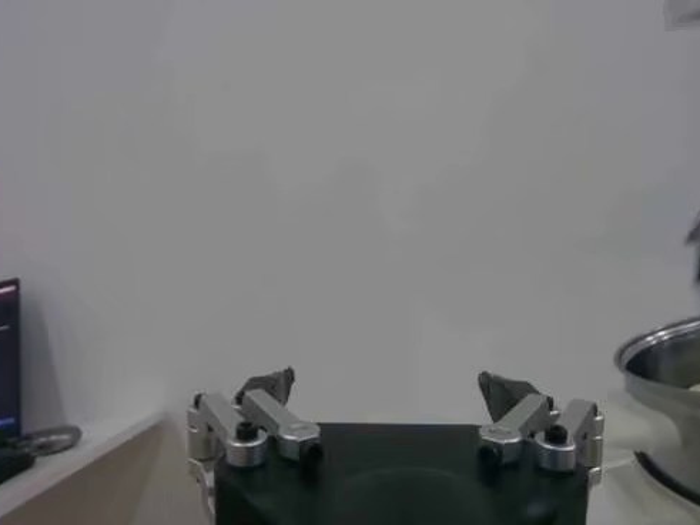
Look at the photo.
The depth of the spot at pixel (441,298) is 68.7 centimeters.
The distance from the spot at pixel (186,181) to the spot at pixel (441,298) is 45.2 centimeters.
The distance between the camera and the spot at pixel (267,233) comes out to 74.7 centimeters.
The picture puts the spot at pixel (137,90) at a depth of 80.3 centimeters.
The spot at pixel (655,324) and the spot at pixel (84,398) differ in depth, and the closer of them is the spot at pixel (655,324).
The range from the camera to the spot at pixel (16,141) is 85.4 centimeters.
